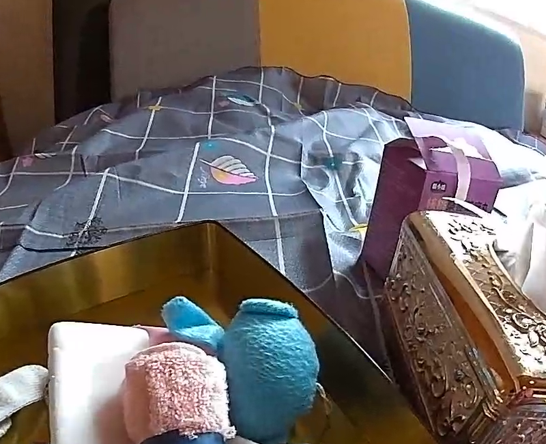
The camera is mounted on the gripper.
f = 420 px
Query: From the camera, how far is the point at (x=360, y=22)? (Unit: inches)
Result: 38.7
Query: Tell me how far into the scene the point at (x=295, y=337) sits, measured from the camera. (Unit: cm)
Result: 22.1
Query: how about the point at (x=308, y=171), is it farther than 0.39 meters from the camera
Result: Yes
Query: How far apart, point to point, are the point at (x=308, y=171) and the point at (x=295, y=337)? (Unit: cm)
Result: 42.8
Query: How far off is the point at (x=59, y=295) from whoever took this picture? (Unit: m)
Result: 0.301
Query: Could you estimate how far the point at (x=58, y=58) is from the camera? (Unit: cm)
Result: 104.3
